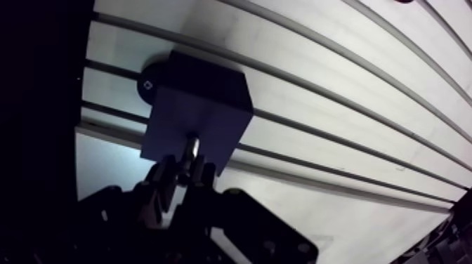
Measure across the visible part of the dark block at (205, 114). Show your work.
True span ≈ 7.3 cm
Edge pixels: (154, 103), (247, 124)
Apparent span = sqrt((247 - 154)^2 + (124 - 103)^2) = 95 px
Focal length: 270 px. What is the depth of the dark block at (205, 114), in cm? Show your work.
Depth = focal length * true span / apparent span = 270 * 7.3 / 95 = 20.7 cm
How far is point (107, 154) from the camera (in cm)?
29.2
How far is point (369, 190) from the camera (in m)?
0.40
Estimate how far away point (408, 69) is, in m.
0.26
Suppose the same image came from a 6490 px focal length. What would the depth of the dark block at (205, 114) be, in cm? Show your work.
Depth = focal length * true span / apparent span = 6490 * 7.3 / 95 = 498.7 cm
